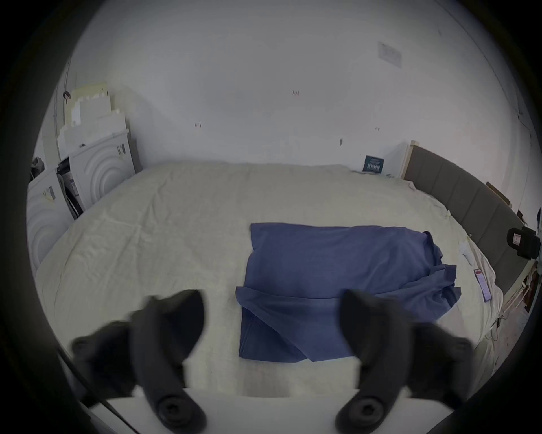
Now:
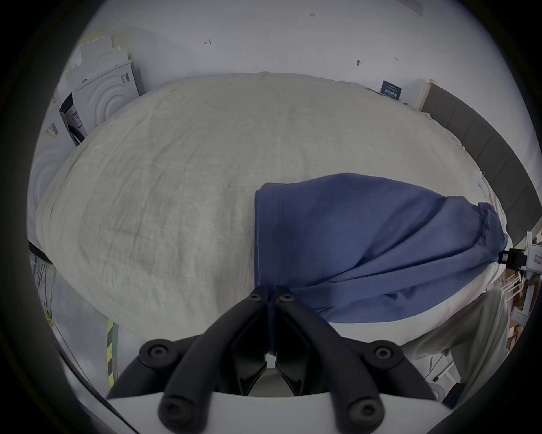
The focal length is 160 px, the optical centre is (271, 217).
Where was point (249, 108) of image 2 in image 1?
[226, 263]
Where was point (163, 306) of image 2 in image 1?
out of view
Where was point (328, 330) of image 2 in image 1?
on the gripper
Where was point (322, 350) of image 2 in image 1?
on the gripper
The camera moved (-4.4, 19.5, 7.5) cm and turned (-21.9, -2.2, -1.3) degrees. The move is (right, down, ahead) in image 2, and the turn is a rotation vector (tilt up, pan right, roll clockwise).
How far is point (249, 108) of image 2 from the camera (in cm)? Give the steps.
Match in image 1: (226, 263)
Lens distortion: too large to triangulate
Estimated depth ≈ 28.4 cm
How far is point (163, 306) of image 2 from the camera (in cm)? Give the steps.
Match in image 1: out of view, so can't triangulate
Estimated depth ≈ 10.3 cm
